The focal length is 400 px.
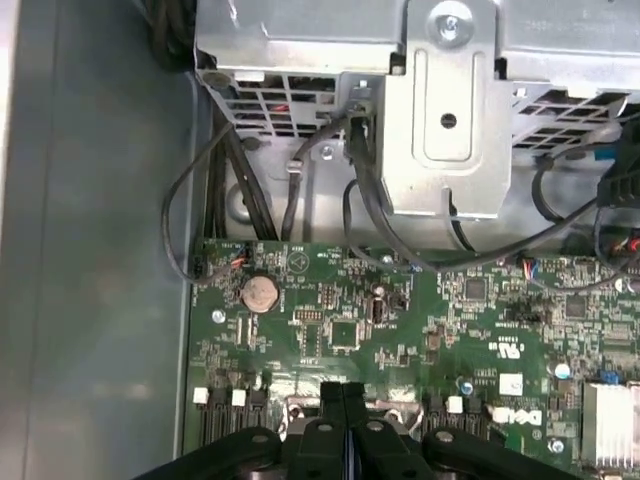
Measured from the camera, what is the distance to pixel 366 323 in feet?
0.745

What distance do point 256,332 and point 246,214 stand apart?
7.2 cm

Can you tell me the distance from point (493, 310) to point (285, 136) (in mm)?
158

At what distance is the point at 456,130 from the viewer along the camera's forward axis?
14.7 cm

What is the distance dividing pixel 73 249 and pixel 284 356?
0.135 m

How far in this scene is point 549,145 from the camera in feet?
0.744

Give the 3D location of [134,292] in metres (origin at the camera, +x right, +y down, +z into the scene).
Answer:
(-0.076, 0.020, 0.163)

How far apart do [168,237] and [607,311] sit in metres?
0.244

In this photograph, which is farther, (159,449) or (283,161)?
(283,161)

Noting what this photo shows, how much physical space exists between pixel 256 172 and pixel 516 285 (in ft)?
0.553

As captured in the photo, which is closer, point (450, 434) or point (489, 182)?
point (450, 434)

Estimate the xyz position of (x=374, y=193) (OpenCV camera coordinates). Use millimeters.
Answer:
(23, -20, 159)

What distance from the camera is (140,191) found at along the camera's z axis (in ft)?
0.542

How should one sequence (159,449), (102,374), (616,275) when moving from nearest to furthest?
1. (102,374)
2. (159,449)
3. (616,275)

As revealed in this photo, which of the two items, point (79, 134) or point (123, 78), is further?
point (123, 78)

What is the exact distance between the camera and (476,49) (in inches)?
5.85

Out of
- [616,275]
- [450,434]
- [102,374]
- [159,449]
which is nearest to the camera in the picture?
[450,434]

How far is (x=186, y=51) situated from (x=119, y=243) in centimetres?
8.8

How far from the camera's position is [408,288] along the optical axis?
0.227 m

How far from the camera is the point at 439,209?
0.483 ft

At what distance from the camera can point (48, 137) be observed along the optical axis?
0.104m

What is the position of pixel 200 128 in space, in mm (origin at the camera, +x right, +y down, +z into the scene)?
(-68, -67, 229)

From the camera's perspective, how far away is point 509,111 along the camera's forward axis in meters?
0.148
